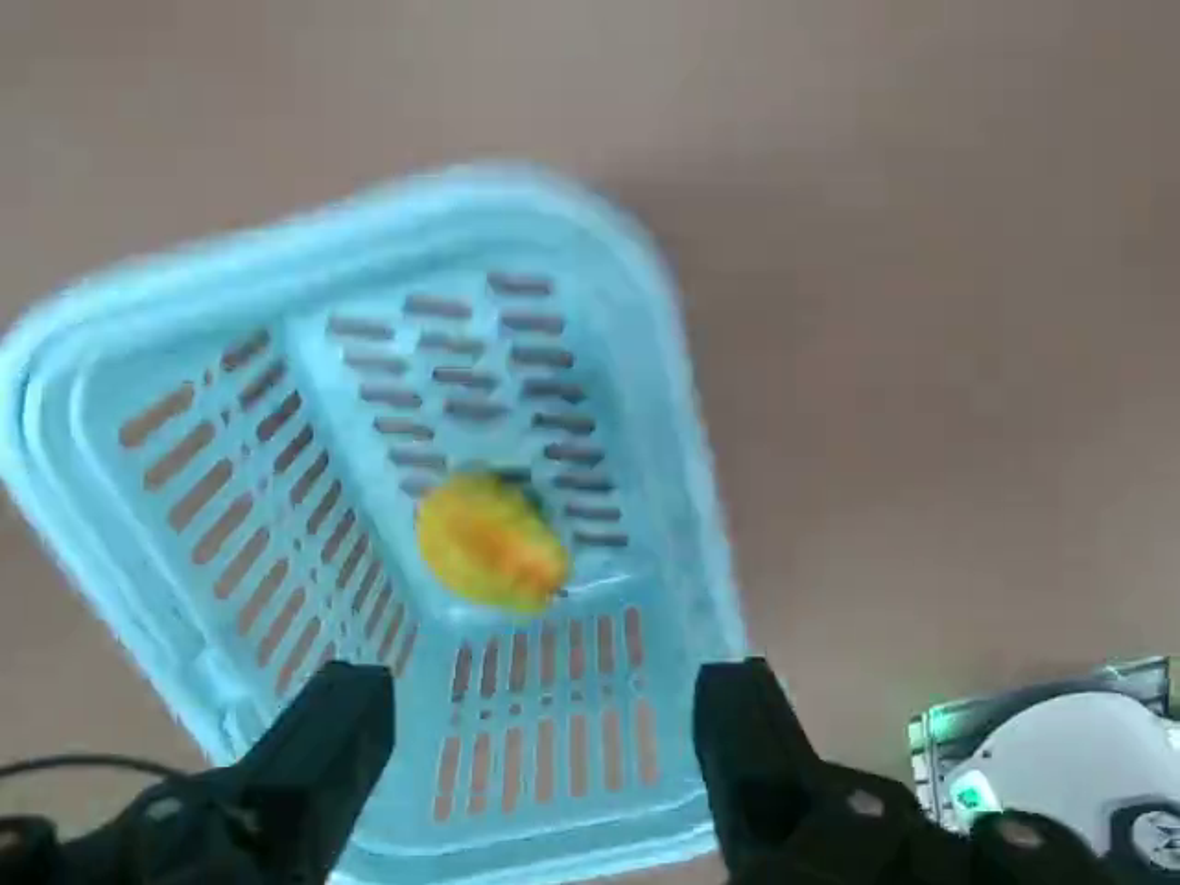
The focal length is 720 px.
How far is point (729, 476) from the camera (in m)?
0.454
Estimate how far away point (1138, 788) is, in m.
0.472
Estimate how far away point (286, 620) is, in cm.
34.5
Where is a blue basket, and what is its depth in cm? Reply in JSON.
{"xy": [235, 410], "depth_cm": 33.4}
